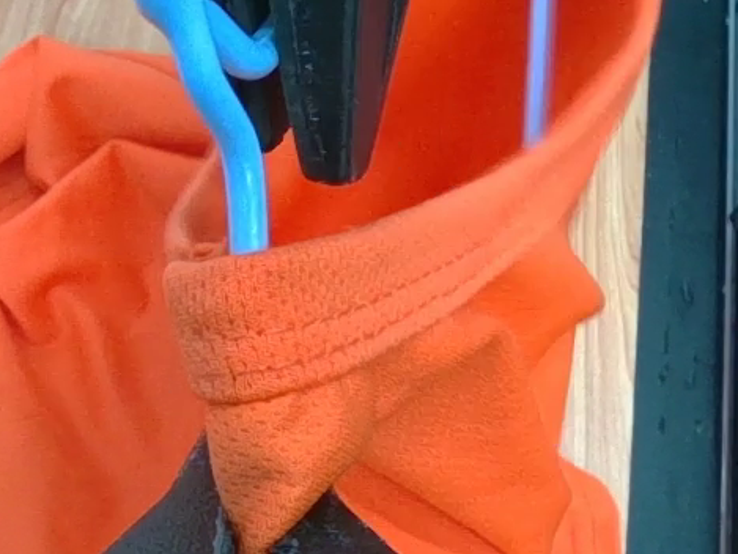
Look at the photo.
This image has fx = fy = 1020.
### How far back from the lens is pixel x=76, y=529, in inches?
Approximately 13 inches.

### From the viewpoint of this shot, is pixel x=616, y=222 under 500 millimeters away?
Yes

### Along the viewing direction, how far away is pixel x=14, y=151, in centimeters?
37 centimeters, roughly.

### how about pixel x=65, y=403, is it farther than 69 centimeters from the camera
No

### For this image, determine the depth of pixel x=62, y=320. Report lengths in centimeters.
Estimated at 35 centimeters.

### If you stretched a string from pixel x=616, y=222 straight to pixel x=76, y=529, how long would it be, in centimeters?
My estimate is 23 centimeters.

